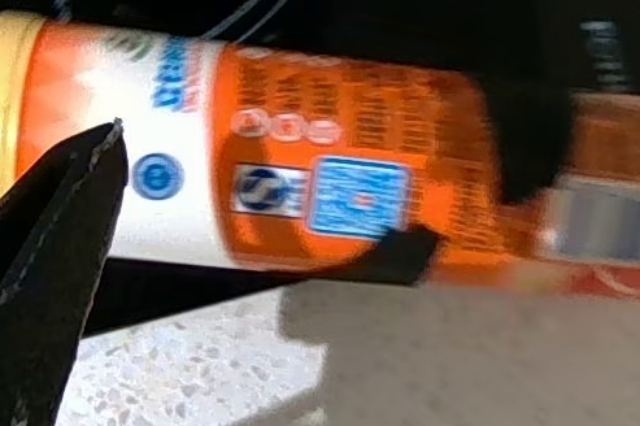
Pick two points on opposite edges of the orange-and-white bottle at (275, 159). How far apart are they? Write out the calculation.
Real size ≈ 4.9 cm
Endpoints: (261, 267), (290, 52)
Size in the image = √((290 - 261)² + (267 - 52)²) = 217 px
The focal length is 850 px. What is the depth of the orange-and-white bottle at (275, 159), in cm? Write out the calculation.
Depth = focal length × real size / size in the image = 850 × 4.9 / 217 = 19.2 cm
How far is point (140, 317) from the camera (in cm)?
22.6
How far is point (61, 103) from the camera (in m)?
0.172
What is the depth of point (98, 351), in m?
0.222
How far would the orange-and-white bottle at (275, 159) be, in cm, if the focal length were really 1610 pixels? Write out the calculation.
Depth = focal length × real size / size in the image = 1610 × 4.9 / 217 = 36.4 cm
